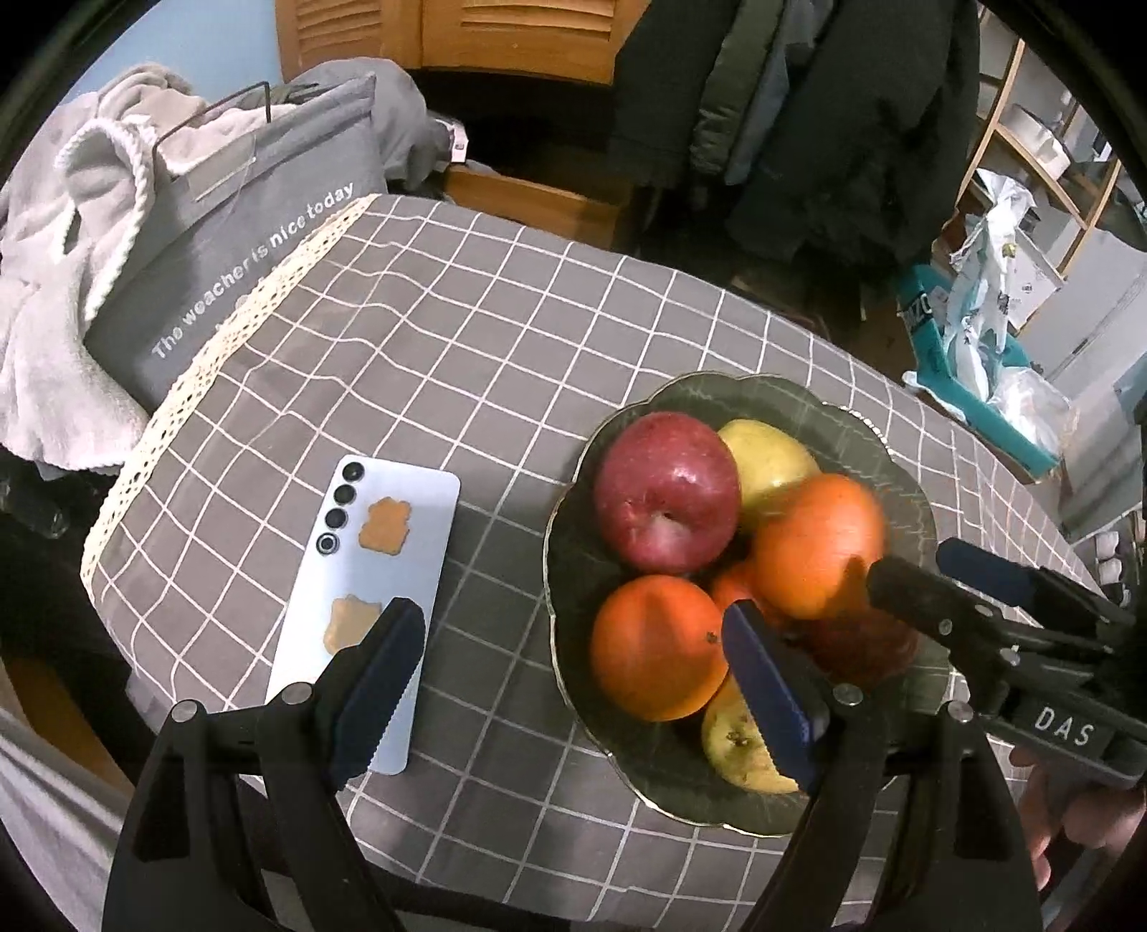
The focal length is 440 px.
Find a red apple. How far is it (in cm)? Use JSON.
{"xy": [667, 493], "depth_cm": 17.7}
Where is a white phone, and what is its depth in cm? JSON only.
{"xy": [384, 561], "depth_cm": 20.4}
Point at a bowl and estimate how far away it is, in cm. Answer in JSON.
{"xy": [659, 758], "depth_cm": 17.3}
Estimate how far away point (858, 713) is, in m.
0.06
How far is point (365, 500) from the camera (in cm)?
21.8
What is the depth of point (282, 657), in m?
0.17
